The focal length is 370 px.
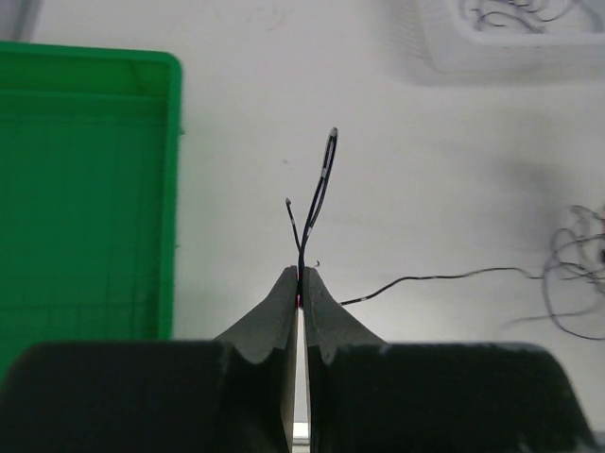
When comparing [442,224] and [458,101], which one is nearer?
[442,224]

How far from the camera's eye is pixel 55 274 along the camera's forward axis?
355 millimetres

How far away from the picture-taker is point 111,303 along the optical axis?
357mm

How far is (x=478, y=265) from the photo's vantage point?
428 mm

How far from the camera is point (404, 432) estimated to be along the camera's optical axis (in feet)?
0.094

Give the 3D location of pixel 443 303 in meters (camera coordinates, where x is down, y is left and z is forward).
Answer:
(0.079, -0.155, 0.411)

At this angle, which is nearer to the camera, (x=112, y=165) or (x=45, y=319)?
(x=45, y=319)

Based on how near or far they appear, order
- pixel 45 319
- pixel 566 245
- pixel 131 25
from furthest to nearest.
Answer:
pixel 566 245, pixel 131 25, pixel 45 319

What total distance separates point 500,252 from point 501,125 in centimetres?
16.9

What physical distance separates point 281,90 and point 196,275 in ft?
0.769

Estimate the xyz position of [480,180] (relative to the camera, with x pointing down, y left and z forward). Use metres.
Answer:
(-0.063, -0.216, 0.453)

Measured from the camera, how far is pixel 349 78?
453 millimetres

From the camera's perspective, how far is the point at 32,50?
1.123 ft

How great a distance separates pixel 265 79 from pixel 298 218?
0.172 meters

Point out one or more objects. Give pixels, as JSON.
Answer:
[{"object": "black cable", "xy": [317, 202]}]

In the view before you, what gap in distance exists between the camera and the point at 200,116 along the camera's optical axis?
41.3cm

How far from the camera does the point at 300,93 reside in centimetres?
43.8

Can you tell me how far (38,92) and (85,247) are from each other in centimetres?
17.2
